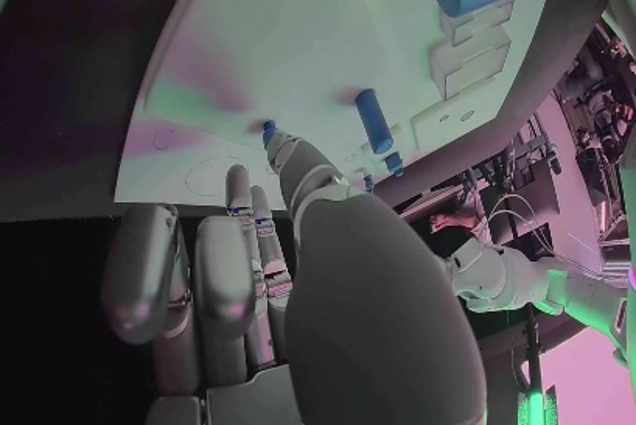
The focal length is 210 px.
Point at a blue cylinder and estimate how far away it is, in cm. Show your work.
Location: (380, 137)
Opposite edges: (364, 92), (384, 151)
Size in the image = sqrt((384 - 364)^2 + (151 - 92)^2) = 62 px
Real size: about 4.0 cm
Distance = focal length * real size / size in the image = 210 * 4.0 / 62 = 13.5 cm
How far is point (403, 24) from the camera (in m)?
0.101
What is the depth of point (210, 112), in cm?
11.6
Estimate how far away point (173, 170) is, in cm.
15.6
